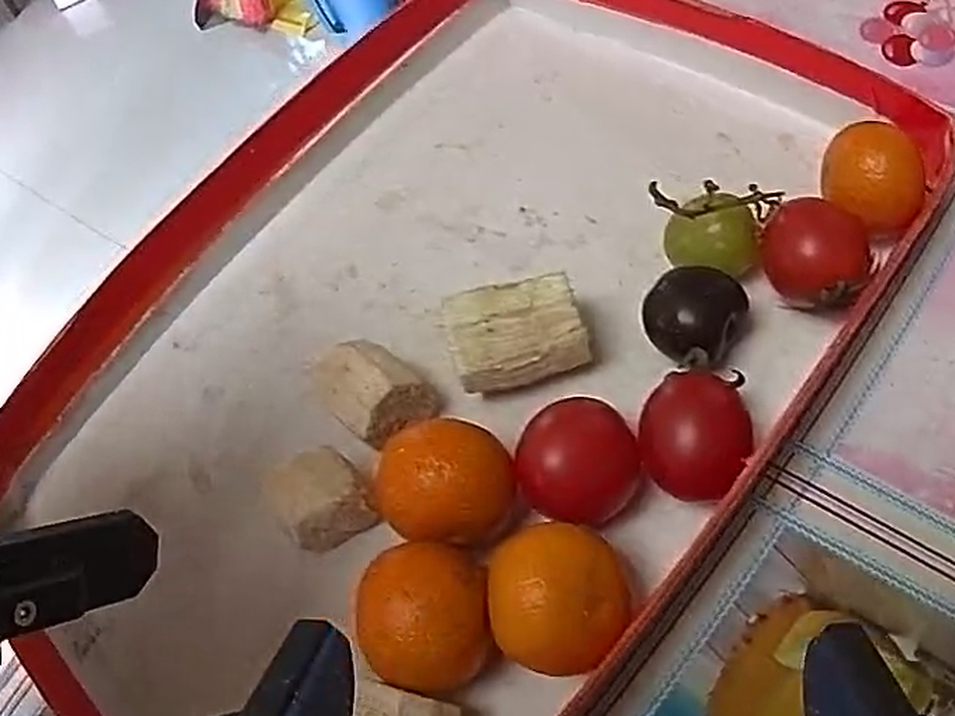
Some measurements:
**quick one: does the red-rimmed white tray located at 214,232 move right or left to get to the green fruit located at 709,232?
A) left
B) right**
B

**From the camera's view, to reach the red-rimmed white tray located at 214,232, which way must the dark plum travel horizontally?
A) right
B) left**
B

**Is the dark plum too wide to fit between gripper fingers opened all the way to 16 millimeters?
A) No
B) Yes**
B

